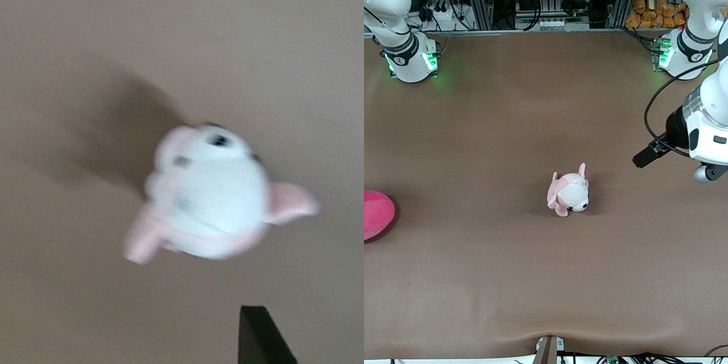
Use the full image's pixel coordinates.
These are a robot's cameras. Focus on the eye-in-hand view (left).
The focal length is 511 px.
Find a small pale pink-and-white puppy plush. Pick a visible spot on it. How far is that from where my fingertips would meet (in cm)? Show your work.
Where the fingertips would meet: at (90, 337), depth ≈ 16.4 cm
Small pale pink-and-white puppy plush: at (213, 196), depth ≈ 42.1 cm
Ahead = object depth - fingertip depth = 42.1 - 16.4 = 25.7 cm
Right of the fingertips ≈ 8.6 cm
Down from the fingertips ≈ -2.0 cm
Straight-line distance = √(ahead² + right² + down²) = √(25.7² + 8.6² + (-2.0)²) = 27.2 cm
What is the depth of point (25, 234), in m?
0.581
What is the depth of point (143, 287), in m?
0.623
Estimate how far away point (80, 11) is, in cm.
50.6
